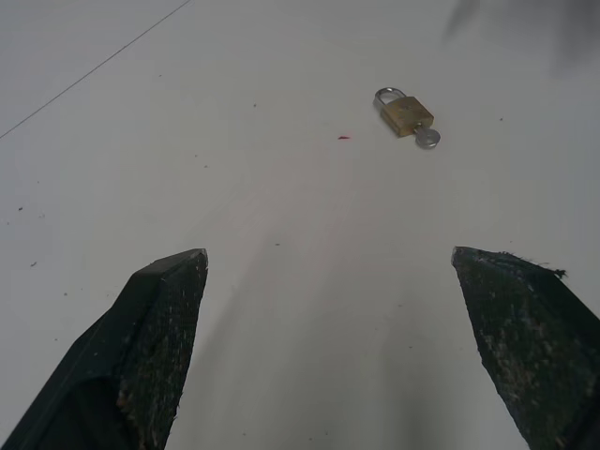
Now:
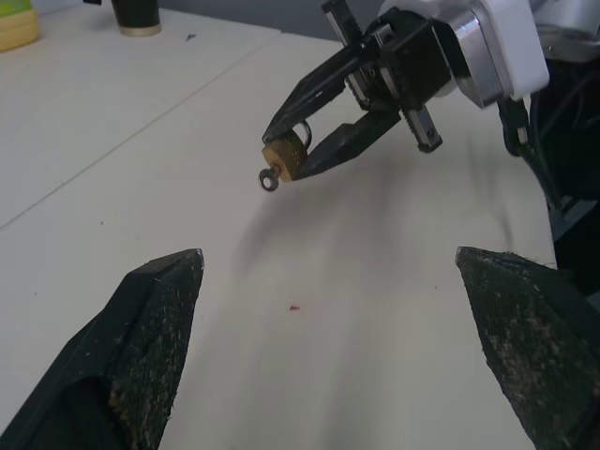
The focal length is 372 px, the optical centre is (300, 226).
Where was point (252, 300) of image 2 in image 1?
[301, 138]
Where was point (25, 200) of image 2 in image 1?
[92, 63]
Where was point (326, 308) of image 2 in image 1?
[378, 145]
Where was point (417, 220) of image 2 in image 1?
[490, 65]
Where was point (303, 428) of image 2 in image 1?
[346, 244]
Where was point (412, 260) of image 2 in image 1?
[480, 101]
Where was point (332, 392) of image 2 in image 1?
[378, 216]
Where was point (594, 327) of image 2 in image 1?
on the gripper
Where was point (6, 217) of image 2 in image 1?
[76, 77]
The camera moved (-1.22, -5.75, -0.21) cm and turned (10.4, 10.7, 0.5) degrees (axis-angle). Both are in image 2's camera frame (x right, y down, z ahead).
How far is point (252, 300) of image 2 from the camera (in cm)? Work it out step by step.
In image 1: (301, 138)
Lens distortion: small
Corrected for the turn = (301, 138) rotated by (-10.4, -10.7, -0.5) degrees = (231, 207)
Parallax in y = 207 - 300 = -93 px
Pixels from centre = 207 - 226 = -19 px
Depth = (focal length × move down - pixels from centre × move ahead) / parallax = (372 × (-5.75) - (-19) × (-0.21)) / (-93) = (-2139 - 3.99) / (-93) = -2142.99 / (-93) = 23.0 cm
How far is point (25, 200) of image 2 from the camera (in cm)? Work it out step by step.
In image 1: (92, 63)
Lens distortion: small
Corrected for the turn = (92, 63) rotated by (-10.4, -10.7, -0.5) degrees = (6, 125)
Parallax in y = 125 - 200 = -75 px
Pixels from centre = 125 - 226 = -101 px
Depth = (focal length × move down - pixels from centre × move ahead) / parallax = (372 × (-5.75) - (-101) × (-0.21)) / (-75) = (-2139 - 21.21) / (-75) = -2160.21 / (-75) = 28.8 cm
